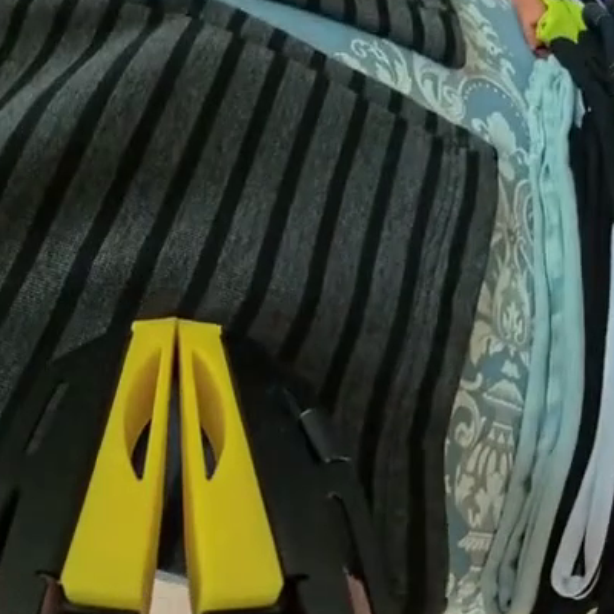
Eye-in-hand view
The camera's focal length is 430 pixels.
depth reading for the point at (x=422, y=278): 9.3in
closer one (the point at (x=6, y=488), the point at (x=5, y=33)): the point at (x=6, y=488)
3D dist the point at (x=369, y=6) to the point at (x=146, y=223): 9.5in
camera range gap the point at (x=404, y=281) over the point at (x=146, y=223): 1.9in
